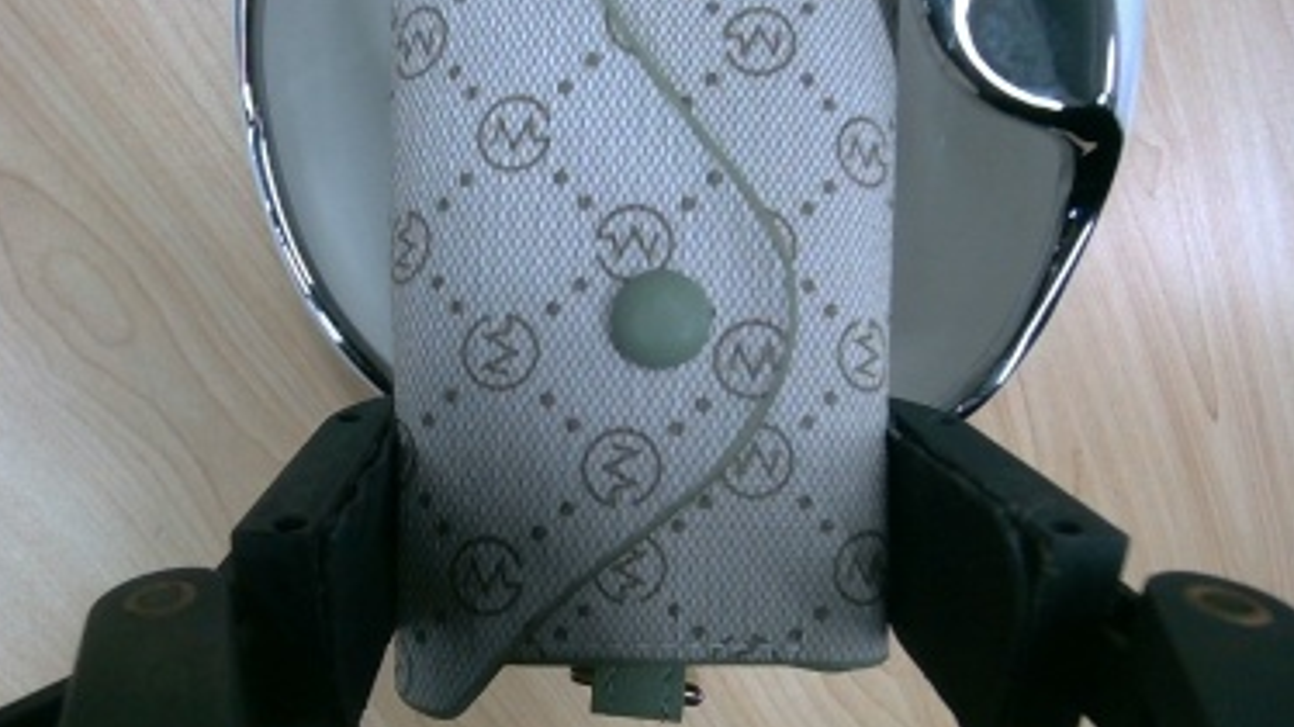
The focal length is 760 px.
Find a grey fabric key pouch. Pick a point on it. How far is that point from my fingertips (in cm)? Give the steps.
Where the fingertips would meet: at (629, 441), depth: about 11.2 cm
Grey fabric key pouch: at (645, 129), depth: about 7.7 cm
Ahead = object depth - fingertip depth = 7.7 - 11.2 = -3.5 cm
Right of the fingertips: about -0.1 cm
Down from the fingertips: about -3.4 cm
Distance = sqrt(ahead^2 + right^2 + down^2) = sqrt((-3.5)^2 + (-0.1)^2 + (-3.4)^2) = 4.9 cm
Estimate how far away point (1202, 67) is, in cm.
23.4
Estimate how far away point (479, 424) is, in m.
0.08
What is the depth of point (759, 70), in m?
0.08
